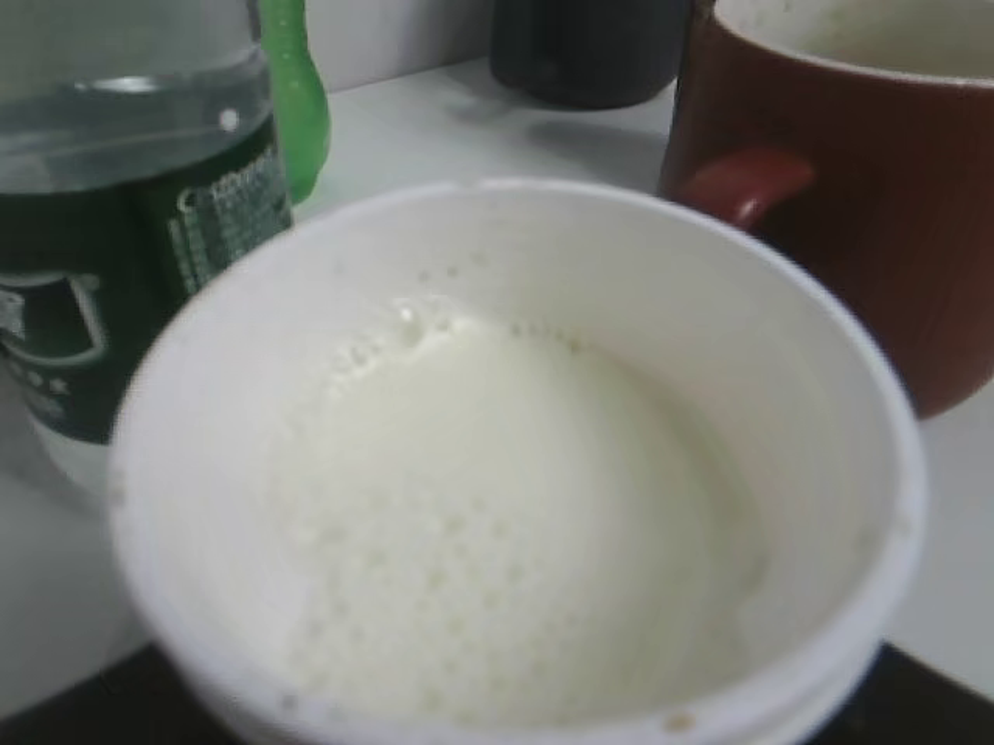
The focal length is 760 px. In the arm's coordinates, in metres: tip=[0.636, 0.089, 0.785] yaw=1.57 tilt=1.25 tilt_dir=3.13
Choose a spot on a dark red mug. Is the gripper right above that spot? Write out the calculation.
Dark red mug: pixel (833, 124)
Going straight down, the gripper lands at: (509, 647)
Error right in the image ≈ 0.058 m
Error up in the image ≈ 0.065 m
Image right, in the arm's axes = (cos(yaw), sin(yaw)) = (cos(1.57), sin(1.57)) = (0.001, 1.000)
Image up, in the arm's axes = (-sin(yaw), cos(yaw)) = (-1.000, 0.001)
Move = error right · image right + error up · image up = 0.058 · (0.001, 1.000) + 0.065 · (-1.000, 0.001) = (-0.065, 0.058) m
Target = tip + move = (0.636, 0.089) + (-0.065, 0.058) = (0.571, 0.147) m
Distance to move = √((-0.065)² + 0.058²) = 0.087 m
Lined up (within 0.02 m)? 0.087 ≥ 0.02, so no
